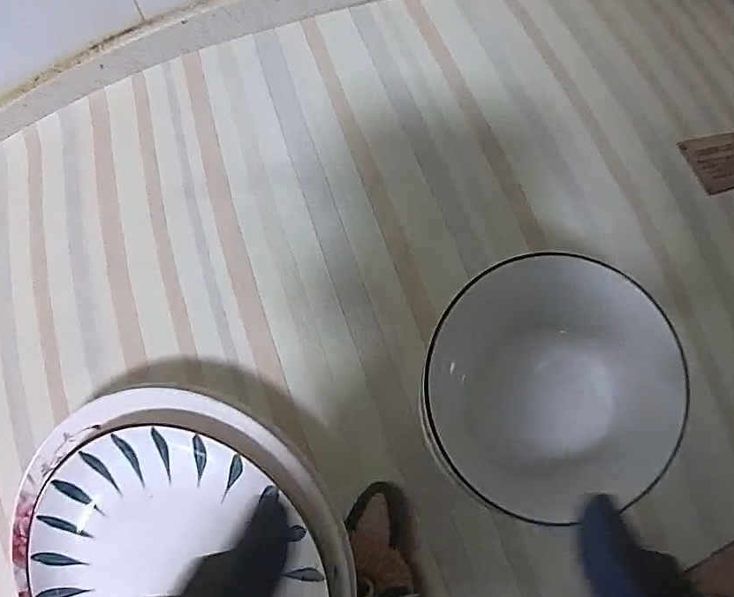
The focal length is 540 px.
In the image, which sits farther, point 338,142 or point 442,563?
point 338,142

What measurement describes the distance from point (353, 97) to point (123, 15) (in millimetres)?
194

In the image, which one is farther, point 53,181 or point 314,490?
point 53,181

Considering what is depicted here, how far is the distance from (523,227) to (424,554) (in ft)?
0.70

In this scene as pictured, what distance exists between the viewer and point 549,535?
283 millimetres

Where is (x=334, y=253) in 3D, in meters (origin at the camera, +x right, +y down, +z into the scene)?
(-0.021, -0.028, 0.339)

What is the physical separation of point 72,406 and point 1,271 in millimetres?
131

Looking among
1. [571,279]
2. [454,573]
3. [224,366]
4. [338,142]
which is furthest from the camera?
[338,142]

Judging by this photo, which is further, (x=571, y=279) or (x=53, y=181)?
(x=53, y=181)

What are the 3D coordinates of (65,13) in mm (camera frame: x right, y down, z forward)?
(-224, -212, 313)

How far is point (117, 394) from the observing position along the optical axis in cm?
27.4

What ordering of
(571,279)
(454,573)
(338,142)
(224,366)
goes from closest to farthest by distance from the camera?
(571,279), (454,573), (224,366), (338,142)

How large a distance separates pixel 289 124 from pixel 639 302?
262 mm

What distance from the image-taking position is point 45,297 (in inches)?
13.36

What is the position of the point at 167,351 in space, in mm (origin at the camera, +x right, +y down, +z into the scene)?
(-126, 31, 324)

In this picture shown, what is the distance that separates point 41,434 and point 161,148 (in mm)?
215

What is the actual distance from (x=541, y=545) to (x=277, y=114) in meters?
0.34

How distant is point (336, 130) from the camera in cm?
36.7

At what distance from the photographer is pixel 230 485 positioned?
27.2cm

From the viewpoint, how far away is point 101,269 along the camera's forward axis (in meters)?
0.34

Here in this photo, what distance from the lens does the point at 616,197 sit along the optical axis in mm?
348

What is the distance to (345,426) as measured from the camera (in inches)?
12.09

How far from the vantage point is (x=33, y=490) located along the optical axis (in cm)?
25.7
